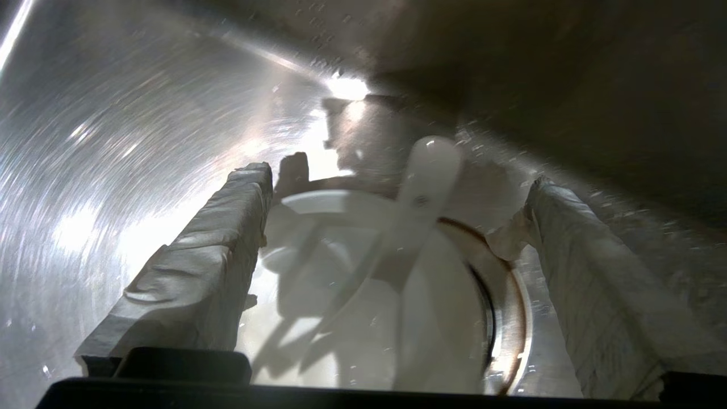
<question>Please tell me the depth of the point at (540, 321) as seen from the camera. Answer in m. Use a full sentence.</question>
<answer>The estimated depth of the point at (540, 321) from the camera is 0.206 m.</answer>
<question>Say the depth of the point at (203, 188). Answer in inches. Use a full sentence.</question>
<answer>From the lens, the point at (203, 188) is about 8.4 in away.</answer>
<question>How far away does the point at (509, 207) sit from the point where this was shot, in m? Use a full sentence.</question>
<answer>Seen from the camera, the point at (509, 207) lies at a depth of 0.219 m.</answer>
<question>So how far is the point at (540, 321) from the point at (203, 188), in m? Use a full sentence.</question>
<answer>The straight-line distance between the point at (540, 321) and the point at (203, 188) is 0.209 m.</answer>
